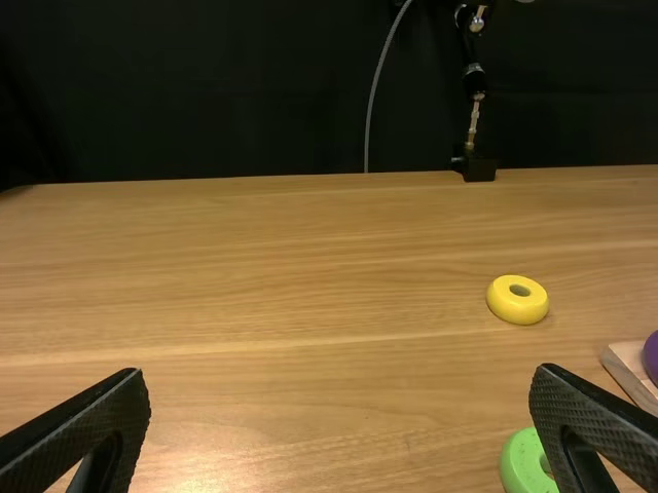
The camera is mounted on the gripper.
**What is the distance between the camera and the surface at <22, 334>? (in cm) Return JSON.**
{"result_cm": 31.6}

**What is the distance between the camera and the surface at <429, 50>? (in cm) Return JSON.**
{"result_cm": 62.5}

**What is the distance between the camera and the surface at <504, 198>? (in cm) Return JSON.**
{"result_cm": 53.7}

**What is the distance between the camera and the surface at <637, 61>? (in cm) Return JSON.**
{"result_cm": 66.5}

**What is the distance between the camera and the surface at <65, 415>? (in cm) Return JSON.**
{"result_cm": 6.6}

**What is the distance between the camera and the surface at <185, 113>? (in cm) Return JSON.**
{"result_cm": 63.6}

